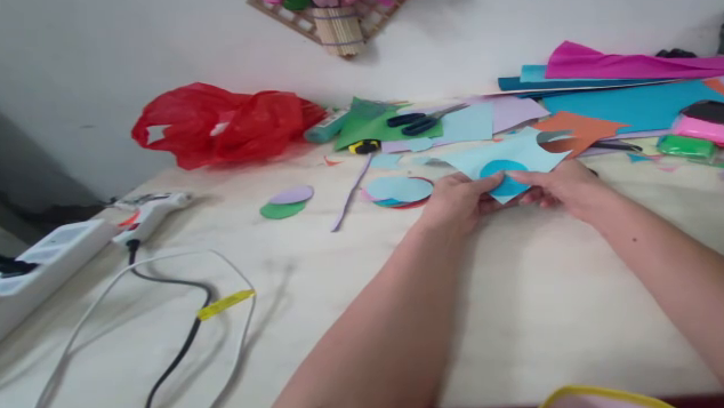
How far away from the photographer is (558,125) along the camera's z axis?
515 mm

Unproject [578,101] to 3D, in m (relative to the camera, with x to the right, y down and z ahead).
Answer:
(0.384, -0.240, 0.548)

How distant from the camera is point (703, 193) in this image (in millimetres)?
327

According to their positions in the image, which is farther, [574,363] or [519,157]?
[519,157]

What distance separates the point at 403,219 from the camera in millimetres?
454

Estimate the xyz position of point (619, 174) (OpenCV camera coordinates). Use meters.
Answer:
(0.324, -0.041, 0.394)

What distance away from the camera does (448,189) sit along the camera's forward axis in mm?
371

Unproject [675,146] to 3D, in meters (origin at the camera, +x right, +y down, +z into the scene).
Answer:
(0.409, -0.090, 0.377)

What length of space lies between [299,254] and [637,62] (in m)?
0.737

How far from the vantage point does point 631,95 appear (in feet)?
1.688

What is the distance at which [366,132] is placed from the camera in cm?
67.3

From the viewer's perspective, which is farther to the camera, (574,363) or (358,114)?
(358,114)

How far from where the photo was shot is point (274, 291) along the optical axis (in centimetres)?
42.0

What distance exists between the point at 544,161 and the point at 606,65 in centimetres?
45.9

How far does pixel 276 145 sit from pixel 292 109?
94 millimetres

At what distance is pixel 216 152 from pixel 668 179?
67.3cm

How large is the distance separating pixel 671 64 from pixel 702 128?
293mm

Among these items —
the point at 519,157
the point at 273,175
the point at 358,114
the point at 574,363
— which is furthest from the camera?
the point at 358,114

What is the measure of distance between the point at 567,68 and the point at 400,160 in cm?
44.5

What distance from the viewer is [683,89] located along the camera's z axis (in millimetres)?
483

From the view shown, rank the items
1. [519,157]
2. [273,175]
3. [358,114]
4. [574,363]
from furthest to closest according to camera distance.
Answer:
[358,114]
[273,175]
[519,157]
[574,363]

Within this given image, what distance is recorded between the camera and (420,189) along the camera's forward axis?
1.586 feet
